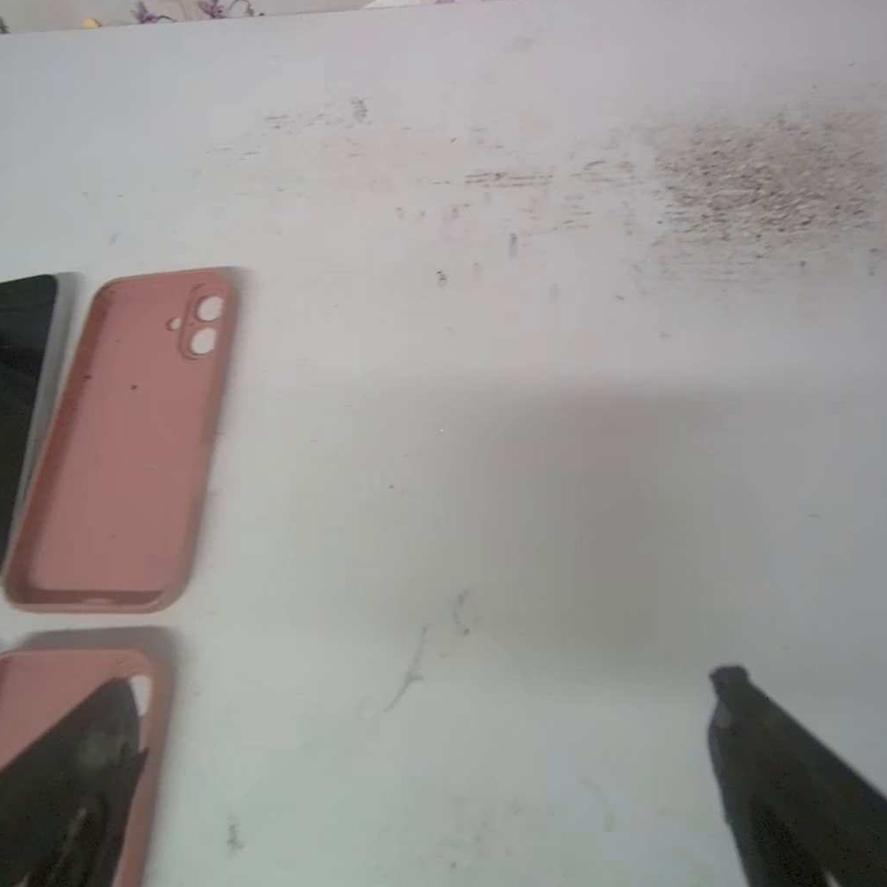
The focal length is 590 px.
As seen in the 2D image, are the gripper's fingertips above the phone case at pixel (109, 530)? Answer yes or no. no
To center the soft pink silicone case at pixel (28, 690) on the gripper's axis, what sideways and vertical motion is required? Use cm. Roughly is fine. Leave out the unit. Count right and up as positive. (-15, -11)
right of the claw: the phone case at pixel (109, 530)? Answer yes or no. no
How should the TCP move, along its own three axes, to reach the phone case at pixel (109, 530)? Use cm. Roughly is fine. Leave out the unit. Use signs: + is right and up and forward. (-13, -8, 13)
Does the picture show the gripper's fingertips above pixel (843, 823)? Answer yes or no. yes
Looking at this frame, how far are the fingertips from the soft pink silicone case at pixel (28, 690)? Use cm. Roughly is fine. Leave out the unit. 20
